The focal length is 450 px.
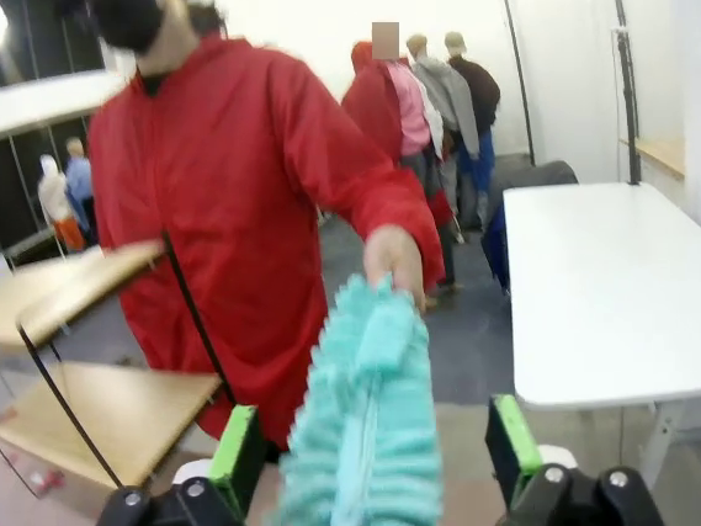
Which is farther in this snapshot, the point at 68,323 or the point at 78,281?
the point at 78,281

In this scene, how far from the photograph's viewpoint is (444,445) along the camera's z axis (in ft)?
4.96

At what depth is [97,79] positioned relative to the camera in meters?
6.10

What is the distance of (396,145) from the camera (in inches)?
84.56

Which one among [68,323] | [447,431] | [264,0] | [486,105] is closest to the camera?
[68,323]

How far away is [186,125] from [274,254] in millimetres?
244

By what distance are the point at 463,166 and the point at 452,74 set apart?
68.2 cm

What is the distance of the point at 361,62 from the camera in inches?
102.65

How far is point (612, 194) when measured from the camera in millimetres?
1324

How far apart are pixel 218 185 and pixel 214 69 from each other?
0.18 m

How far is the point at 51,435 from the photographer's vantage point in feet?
1.54

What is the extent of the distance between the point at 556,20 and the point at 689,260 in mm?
2800

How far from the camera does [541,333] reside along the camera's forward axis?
725 mm

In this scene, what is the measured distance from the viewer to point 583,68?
2.82 m

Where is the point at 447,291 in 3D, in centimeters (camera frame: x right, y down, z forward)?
(57.9, 16.6, 259.3)

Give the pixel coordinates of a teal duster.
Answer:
[368, 440]

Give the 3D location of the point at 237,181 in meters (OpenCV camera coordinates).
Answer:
(-0.165, -0.119, 0.627)

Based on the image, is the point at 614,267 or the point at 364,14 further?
the point at 364,14
